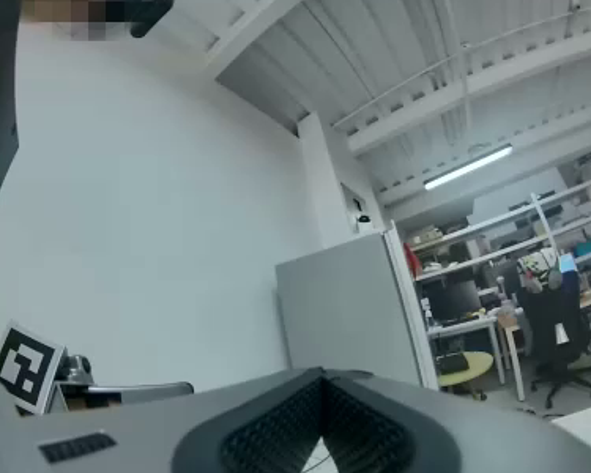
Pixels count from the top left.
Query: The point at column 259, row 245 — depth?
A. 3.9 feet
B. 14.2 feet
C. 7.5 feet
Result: A.
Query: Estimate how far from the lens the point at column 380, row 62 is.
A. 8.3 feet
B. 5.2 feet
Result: B.
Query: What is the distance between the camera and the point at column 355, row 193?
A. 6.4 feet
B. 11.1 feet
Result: A.
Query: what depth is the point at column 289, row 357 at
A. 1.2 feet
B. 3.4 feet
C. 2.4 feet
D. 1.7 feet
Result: B.
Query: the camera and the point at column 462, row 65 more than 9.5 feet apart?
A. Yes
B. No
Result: B.
